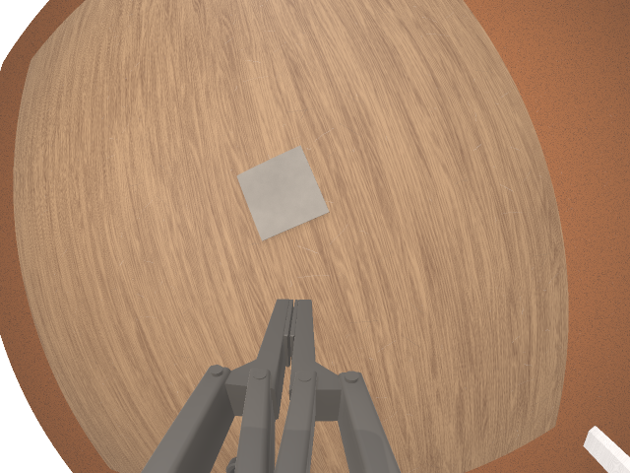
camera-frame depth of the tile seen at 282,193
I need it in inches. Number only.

11.8

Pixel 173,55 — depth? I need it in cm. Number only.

31.6

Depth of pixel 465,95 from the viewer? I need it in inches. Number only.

10.8

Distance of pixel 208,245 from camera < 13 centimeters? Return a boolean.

false

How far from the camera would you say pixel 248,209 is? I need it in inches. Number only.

12.2

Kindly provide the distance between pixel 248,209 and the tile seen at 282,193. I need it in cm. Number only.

4.6

